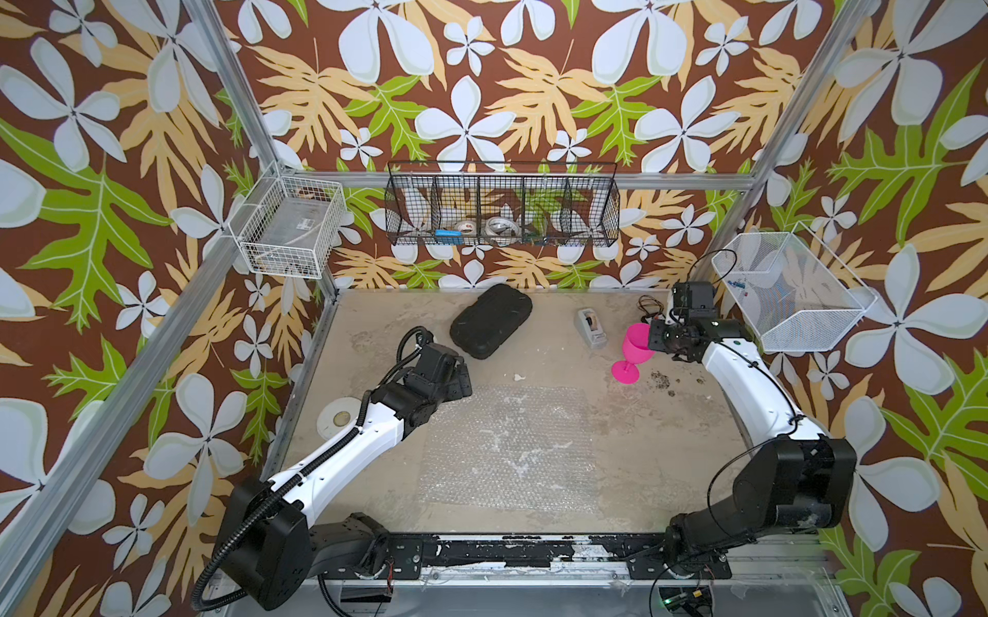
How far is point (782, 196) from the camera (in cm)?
88.4
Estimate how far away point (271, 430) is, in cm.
94.9
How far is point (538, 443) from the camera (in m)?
0.907
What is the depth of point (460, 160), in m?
0.925
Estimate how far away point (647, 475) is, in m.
0.867
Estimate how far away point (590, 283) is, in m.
1.262
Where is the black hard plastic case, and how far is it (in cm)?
(479, 330), 106.3 cm
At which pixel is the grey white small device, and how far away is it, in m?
(594, 332), 1.084 m
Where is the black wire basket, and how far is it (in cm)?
(513, 204), 99.6 cm
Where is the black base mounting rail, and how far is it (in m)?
(642, 557), 0.754 m
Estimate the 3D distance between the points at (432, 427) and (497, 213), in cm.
58.5
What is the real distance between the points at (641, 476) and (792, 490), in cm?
45.4
